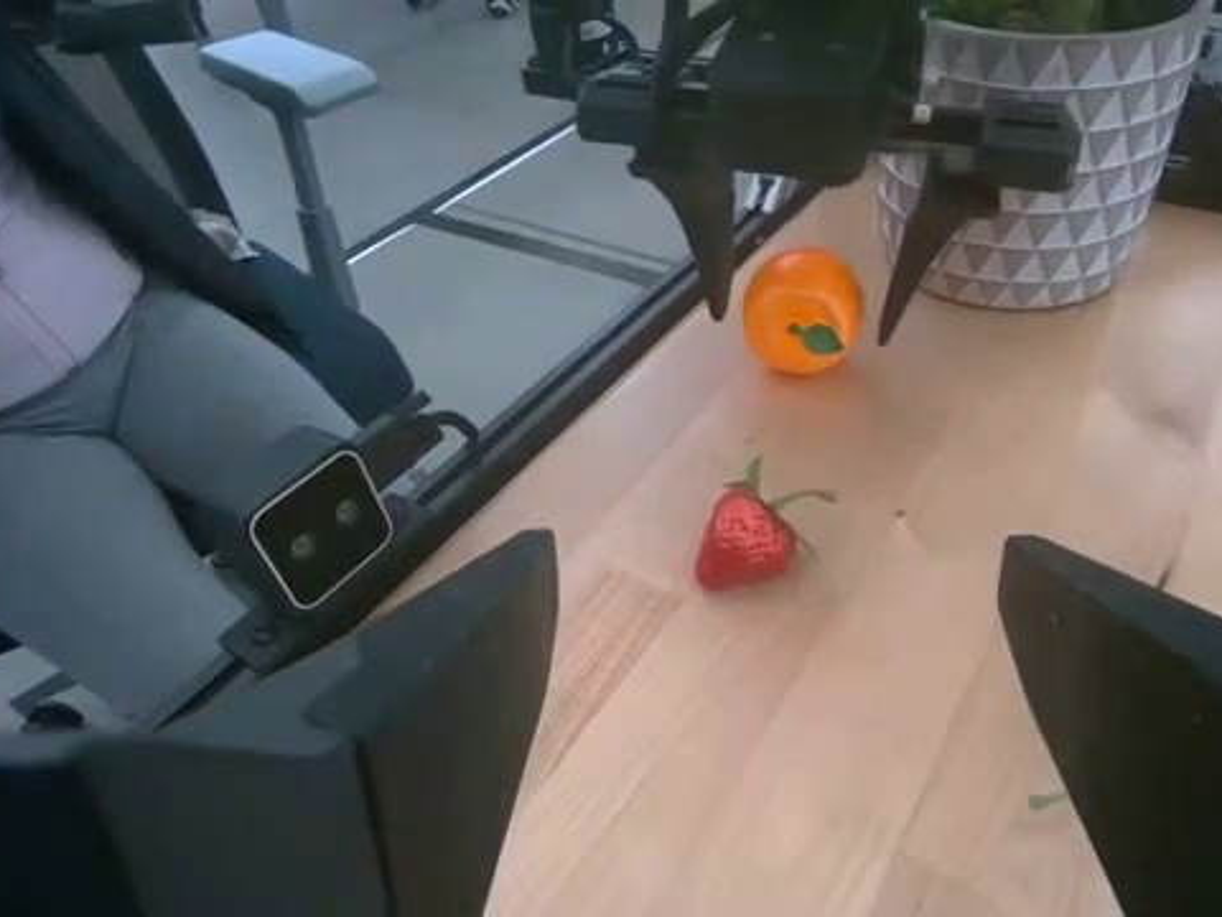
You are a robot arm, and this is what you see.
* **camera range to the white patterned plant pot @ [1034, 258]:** 38 centimeters
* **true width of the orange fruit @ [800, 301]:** 5 centimeters
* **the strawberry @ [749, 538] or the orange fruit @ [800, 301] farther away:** the orange fruit
